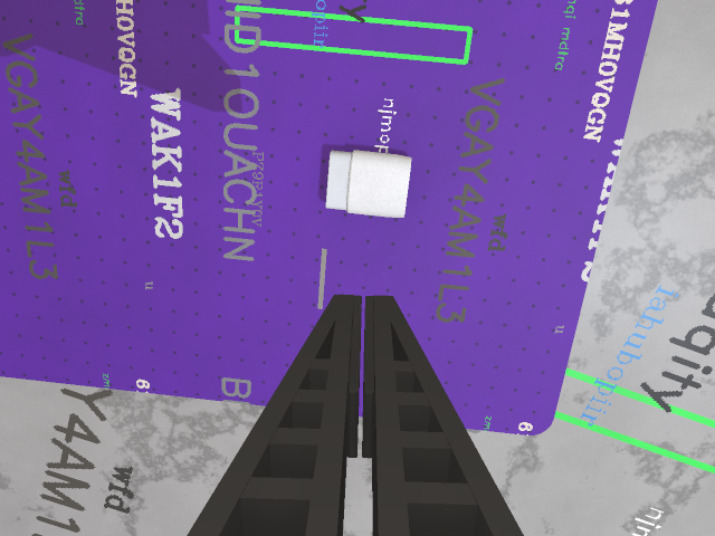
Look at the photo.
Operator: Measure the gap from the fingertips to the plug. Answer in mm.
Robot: 120
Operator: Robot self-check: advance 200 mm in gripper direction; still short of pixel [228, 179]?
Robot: No
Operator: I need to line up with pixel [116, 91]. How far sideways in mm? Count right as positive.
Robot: -104
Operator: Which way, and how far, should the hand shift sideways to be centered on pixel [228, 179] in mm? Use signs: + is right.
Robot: -60
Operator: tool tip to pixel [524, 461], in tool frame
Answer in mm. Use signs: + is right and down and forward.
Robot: 81, 142, 124
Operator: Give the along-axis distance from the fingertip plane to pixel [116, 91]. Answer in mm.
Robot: 136
